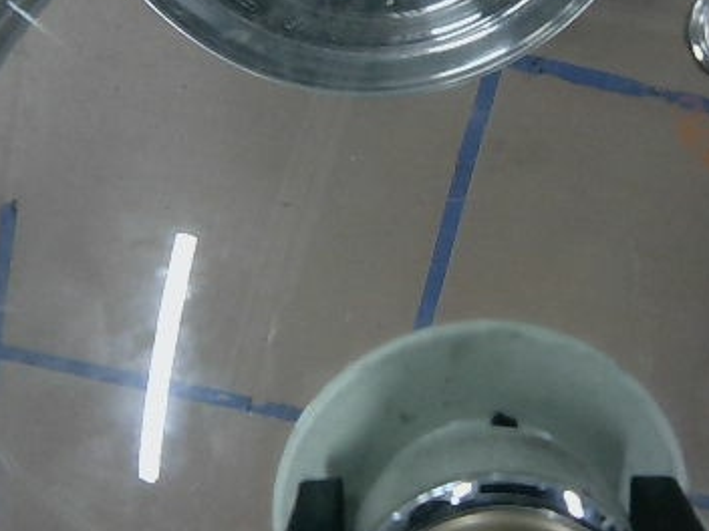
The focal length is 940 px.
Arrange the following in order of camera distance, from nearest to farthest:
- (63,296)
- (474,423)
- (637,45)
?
(474,423) < (637,45) < (63,296)

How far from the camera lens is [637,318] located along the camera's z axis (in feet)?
1.78

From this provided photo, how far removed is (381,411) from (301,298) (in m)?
0.40

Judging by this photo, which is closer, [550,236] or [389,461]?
[389,461]

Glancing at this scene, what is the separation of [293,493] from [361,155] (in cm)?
37.4

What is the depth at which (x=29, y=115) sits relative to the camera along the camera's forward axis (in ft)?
1.71

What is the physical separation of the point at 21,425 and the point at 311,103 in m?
0.23

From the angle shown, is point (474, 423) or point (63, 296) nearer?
point (474, 423)

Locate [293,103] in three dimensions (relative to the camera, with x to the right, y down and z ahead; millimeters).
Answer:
(-34, -89, 512)

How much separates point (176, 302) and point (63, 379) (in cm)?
7.1

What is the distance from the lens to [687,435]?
565 mm

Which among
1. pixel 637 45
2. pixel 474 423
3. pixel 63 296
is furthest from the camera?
pixel 63 296

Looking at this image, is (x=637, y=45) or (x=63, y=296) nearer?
(x=637, y=45)

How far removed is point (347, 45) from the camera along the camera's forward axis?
1.302ft

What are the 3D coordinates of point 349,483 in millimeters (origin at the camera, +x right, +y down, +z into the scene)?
(-1, 35, 152)

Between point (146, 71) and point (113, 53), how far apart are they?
0.02 m

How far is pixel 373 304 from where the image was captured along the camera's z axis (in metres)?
0.55

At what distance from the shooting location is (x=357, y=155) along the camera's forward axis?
520 millimetres

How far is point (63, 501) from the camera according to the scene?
52.0 cm

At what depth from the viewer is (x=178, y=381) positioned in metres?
0.53

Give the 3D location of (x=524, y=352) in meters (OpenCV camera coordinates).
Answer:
(0.028, 0.014, 0.151)

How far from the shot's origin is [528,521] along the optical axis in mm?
127
